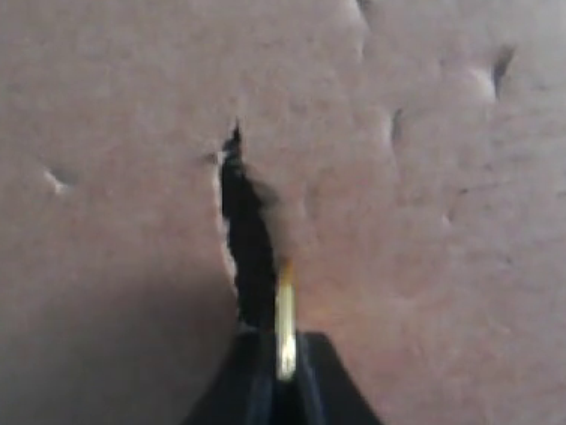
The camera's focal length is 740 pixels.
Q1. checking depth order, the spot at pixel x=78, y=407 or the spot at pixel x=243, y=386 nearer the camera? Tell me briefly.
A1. That would be the spot at pixel x=243, y=386.

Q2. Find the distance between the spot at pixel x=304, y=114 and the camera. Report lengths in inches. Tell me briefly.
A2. Close to 5.2 in.

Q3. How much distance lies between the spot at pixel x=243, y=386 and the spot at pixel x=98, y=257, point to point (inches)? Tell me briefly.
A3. I'd say 1.9 in.

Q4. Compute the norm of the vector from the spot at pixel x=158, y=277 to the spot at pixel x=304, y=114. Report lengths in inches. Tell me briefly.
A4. Around 1.5 in.

